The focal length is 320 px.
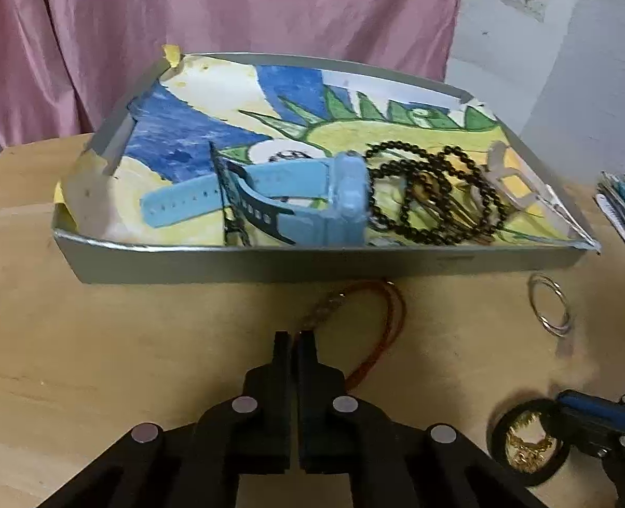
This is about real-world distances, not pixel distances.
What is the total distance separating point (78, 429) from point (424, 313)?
0.168 metres

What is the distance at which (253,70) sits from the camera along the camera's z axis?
10.96 inches

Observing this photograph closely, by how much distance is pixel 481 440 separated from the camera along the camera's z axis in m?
0.114

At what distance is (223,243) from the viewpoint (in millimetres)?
150

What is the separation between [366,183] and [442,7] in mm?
746

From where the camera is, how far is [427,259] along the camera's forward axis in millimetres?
144

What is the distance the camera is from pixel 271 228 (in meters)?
0.141

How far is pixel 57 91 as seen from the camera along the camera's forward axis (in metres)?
0.435

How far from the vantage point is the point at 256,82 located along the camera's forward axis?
0.279m

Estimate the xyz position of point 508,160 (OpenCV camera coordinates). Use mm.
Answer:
(200, -95, 270)

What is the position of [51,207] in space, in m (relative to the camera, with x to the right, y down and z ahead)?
(-0.166, -0.031, 0.152)

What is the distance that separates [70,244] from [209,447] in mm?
100

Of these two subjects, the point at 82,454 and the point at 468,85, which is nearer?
the point at 82,454

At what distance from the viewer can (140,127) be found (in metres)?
0.196

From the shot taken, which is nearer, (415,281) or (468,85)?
(415,281)

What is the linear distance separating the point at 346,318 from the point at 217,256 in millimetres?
65

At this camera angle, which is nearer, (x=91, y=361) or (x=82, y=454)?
(x=82, y=454)

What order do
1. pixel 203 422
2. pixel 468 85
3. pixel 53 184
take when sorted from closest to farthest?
1. pixel 203 422
2. pixel 53 184
3. pixel 468 85

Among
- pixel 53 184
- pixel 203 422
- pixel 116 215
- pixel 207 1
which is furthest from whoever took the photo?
pixel 207 1

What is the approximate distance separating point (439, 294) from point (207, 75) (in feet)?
0.914

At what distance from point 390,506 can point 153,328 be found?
0.380 feet

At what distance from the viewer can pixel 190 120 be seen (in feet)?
0.735

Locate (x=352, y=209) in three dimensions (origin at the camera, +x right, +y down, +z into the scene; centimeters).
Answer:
(1.6, -1.8, 12.6)
